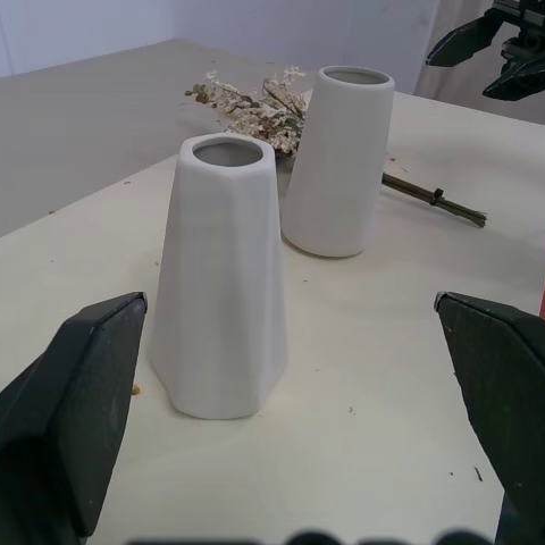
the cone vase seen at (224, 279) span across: 60 millimeters
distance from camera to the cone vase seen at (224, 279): 195 millimeters
